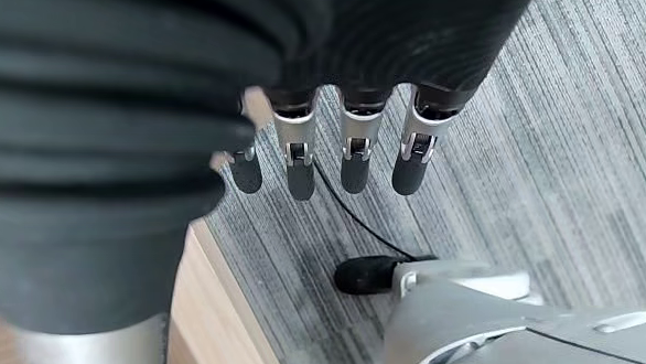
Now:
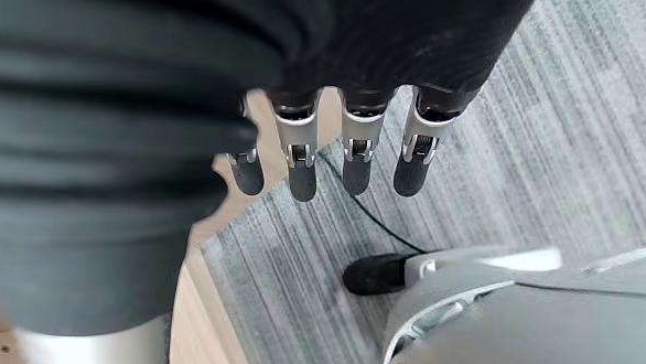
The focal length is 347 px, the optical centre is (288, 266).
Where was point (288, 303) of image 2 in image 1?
[291, 248]
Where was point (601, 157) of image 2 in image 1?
[595, 74]
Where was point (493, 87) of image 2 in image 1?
hidden
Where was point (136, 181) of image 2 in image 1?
on the gripper
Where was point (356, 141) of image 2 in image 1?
on the gripper
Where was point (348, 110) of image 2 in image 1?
on the gripper
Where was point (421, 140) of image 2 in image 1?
on the gripper
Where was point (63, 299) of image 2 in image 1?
on the gripper
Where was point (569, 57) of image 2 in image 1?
out of view
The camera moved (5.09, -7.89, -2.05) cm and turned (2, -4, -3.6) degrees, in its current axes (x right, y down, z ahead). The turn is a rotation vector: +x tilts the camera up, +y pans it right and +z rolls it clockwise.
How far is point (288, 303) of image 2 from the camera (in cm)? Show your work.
Match in image 1: (291, 248)
Lens distortion: small
Corrected for the turn = (291, 248) rotated by (-2, 4, 3.6) degrees = (316, 261)
Disparity in y = 261 - 303 = -42 px
Pixels from centre = 261 - 266 = -5 px
Depth = (focal length × move down - pixels from centre × move ahead) / disparity = (347 × (-7.89) - (-5) × (-2.05)) / (-42) = (-2737.83 - 10.25) / (-42) = -2748.08 / (-42) = 65.4 cm
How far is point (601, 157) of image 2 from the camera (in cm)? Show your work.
Match in image 1: (595, 74)
Lens distortion: small
Corrected for the turn = (595, 74) rotated by (-2, 4, 3.6) degrees = (647, 98)
Disparity in y = 98 - 157 = -59 px
Pixels from centre = 98 - 266 = -168 px
Depth = (focal length × move down - pixels from centre × move ahead) / disparity = (347 × (-7.89) - (-168) × (-2.05)) / (-59) = (-2737.83 - 344.4) / (-59) = -3082.23 / (-59) = 52.2 cm
